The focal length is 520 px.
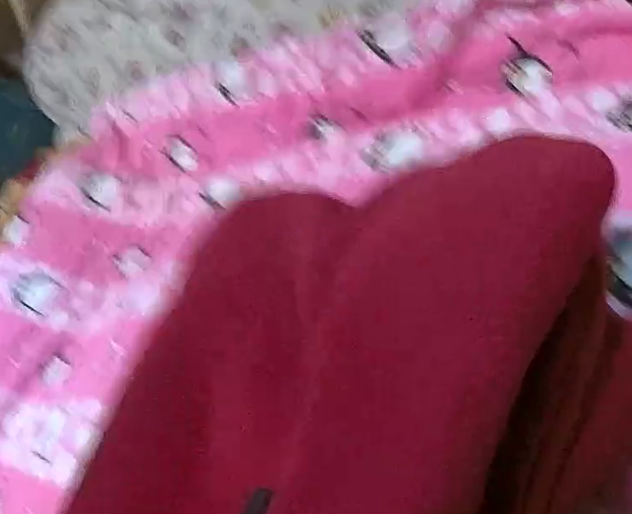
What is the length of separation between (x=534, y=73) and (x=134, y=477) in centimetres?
34.4

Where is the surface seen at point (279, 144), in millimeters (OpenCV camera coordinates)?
(-36, -108, 494)

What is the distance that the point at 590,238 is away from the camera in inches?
4.00

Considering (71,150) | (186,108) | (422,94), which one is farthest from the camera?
(71,150)

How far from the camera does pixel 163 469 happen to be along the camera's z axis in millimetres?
151

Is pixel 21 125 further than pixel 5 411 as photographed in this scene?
Yes

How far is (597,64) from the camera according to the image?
29.8cm

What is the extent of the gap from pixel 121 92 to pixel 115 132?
66 mm

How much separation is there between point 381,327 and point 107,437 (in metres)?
0.117

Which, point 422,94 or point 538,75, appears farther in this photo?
point 422,94

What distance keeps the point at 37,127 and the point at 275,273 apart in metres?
1.006

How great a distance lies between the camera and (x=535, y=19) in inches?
12.47

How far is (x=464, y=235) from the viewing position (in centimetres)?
11.1

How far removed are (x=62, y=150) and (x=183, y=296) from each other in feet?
1.961

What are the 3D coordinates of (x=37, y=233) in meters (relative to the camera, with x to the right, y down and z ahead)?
(-0.317, -0.041, 0.541)

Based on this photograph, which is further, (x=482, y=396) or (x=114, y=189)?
(x=114, y=189)

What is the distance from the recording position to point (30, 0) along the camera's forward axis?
0.760 m

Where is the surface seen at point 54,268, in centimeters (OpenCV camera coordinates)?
(-28.3, 0.0, 51.9)

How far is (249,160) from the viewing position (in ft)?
1.666

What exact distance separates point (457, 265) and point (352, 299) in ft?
0.095

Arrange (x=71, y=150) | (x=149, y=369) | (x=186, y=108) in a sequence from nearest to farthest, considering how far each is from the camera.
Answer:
(x=149, y=369) → (x=186, y=108) → (x=71, y=150)

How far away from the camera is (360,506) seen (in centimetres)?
9.0

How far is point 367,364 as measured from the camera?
0.363ft
